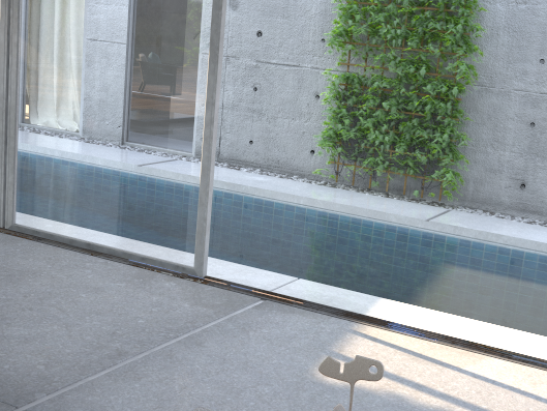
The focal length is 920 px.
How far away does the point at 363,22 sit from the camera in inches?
388

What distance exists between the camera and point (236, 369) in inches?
186

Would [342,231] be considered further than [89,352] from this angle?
Yes

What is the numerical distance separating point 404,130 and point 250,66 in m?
2.07

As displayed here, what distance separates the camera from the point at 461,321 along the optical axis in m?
5.81

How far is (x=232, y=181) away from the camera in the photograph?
32.3 feet

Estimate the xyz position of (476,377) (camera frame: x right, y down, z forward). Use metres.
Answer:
(1.09, 0.92, 4.88)

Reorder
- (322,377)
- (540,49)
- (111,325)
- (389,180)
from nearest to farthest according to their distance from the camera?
(322,377) < (111,325) < (540,49) < (389,180)

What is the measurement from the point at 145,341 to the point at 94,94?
7.24 feet

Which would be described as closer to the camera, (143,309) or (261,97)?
(143,309)

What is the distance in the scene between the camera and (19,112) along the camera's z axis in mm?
6876

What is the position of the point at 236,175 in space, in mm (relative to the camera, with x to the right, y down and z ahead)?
(-413, -333, 10236)

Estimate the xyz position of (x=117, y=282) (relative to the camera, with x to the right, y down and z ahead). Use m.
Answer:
(-1.02, 0.50, 6.01)

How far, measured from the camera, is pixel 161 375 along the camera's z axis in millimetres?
4554

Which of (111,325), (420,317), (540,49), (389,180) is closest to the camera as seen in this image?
(111,325)

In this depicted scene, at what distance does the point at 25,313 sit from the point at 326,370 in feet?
10.1

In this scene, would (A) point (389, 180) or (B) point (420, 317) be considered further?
(A) point (389, 180)

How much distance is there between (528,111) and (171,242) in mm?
4431

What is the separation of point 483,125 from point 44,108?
4.62 meters

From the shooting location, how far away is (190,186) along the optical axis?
20.4ft

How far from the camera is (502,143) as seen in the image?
30.4 feet

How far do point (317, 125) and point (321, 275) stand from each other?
12.3ft

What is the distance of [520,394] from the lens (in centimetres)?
469
